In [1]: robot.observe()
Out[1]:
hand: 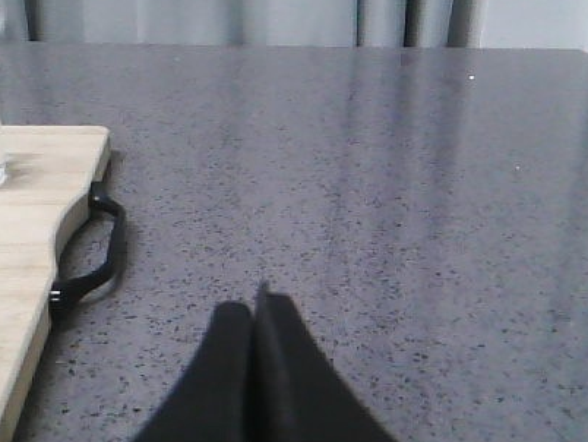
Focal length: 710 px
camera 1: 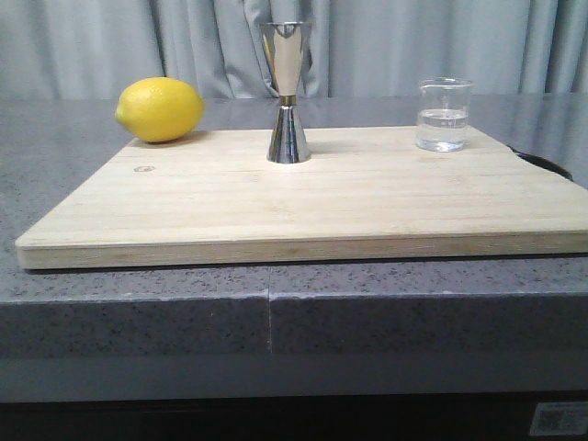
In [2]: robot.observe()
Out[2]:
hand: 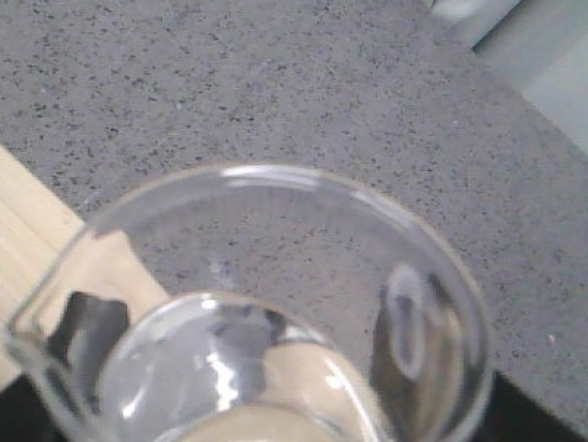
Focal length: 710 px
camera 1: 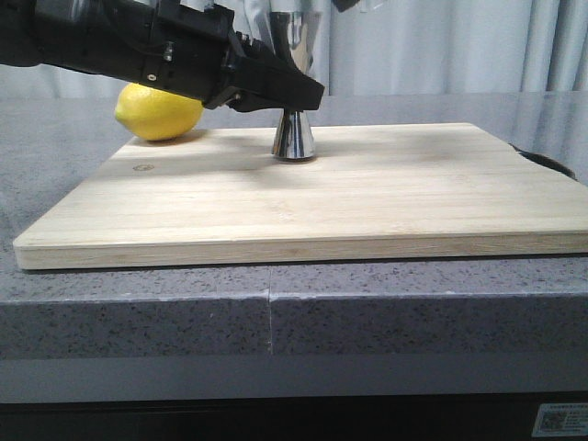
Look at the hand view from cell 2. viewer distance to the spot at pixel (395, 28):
0.473 meters
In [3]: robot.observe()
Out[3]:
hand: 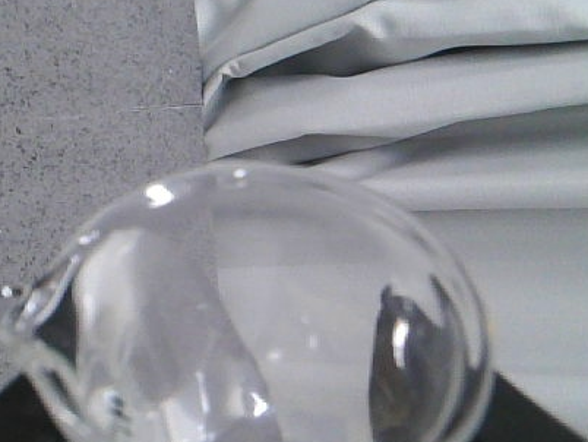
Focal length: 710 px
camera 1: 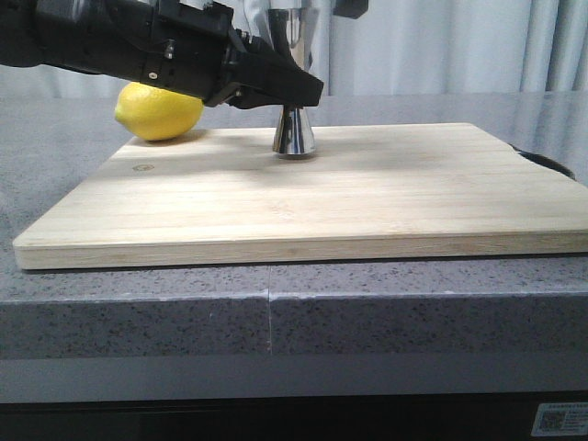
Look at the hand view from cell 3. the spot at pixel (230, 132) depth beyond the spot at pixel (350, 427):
0.441 meters
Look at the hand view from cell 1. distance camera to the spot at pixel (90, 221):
0.371 meters
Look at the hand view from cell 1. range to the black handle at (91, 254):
0.342 meters
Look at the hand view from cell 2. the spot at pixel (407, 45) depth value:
0.470 meters
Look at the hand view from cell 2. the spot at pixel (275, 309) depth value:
0.088 meters
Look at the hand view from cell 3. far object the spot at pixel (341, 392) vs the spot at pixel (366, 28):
The spot at pixel (366, 28)
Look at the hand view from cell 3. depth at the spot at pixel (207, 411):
0.094 meters
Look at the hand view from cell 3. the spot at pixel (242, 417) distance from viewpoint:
0.096 meters
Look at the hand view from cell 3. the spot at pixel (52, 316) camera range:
0.081 meters
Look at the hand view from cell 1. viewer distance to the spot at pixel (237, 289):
0.322 meters
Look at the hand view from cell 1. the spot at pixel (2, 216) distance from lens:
0.333 meters
